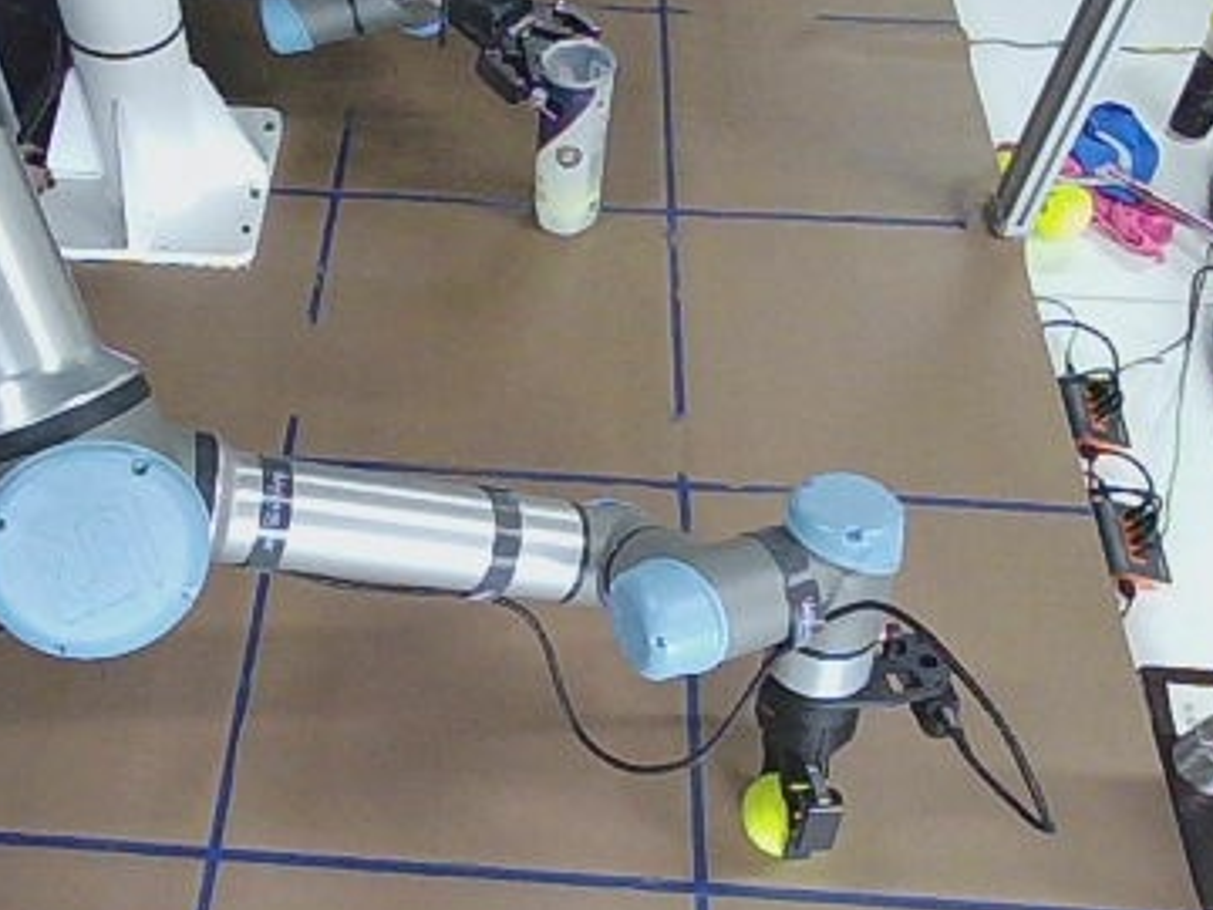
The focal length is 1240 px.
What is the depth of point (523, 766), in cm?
106.7
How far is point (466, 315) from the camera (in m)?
1.371
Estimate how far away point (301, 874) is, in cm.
101.3
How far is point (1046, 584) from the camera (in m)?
1.172
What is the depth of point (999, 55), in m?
1.806
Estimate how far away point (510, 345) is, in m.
1.347
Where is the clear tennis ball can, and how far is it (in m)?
(577, 85), 1.283 m
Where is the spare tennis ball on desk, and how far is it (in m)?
(1063, 214), 1.552 m
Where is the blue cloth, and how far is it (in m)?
(1113, 136), 1.687 m
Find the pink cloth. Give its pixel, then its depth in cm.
(1140, 227), 157.2 cm
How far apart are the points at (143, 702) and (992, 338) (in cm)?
96.3
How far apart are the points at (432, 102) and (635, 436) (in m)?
0.581
